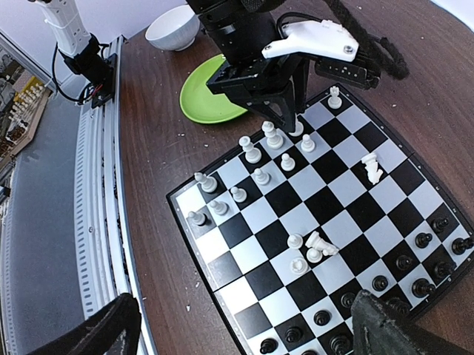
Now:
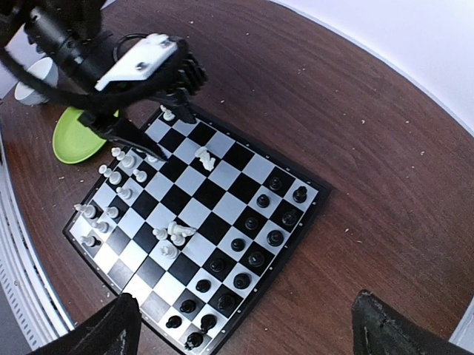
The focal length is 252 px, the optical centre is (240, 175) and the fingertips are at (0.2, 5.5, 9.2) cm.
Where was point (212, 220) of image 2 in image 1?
[361, 244]
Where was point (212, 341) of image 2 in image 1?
out of view
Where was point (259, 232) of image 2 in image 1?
[406, 275]
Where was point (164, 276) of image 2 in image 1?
[279, 290]
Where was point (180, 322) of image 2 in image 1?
[275, 347]
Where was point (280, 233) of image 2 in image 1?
[427, 283]
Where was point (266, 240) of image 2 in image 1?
[410, 287]
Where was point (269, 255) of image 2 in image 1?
[407, 305]
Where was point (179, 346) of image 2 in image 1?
out of view
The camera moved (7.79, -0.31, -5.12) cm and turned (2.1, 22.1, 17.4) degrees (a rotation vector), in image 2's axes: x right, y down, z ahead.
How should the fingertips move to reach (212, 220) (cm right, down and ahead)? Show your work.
In image 1: (361, 244)
Lens distortion: too large to triangulate
Estimated depth ≈ 30.4 cm
Right of the camera = (x - centre x) × depth / focal length = (212 - 240) × 30.4 / 252 = -3.4 cm
Down from the camera = (y - centre y) × depth / focal length = (220 - 175) × 30.4 / 252 = 5.4 cm
From the fingertips = (right, down, depth) - fingertips = (-3.4, 5.4, 30.4) - (0.2, 5.5, 9.2) = (-3.6, -0.1, 21.2) cm
Between the fingers? no
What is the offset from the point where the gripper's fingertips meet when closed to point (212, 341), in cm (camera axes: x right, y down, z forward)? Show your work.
In image 1: out of view, so can't triangulate
Estimated depth ≈ 25.1 cm
Right of the camera ≈ -3.4 cm
Down from the camera ≈ 19.5 cm
From the fingertips = (right, down, depth) - fingertips = (-3.4, 19.5, 25.1) - (0.2, 5.5, 9.2) = (-3.6, 14.0, 15.9) cm
Between the fingers? no
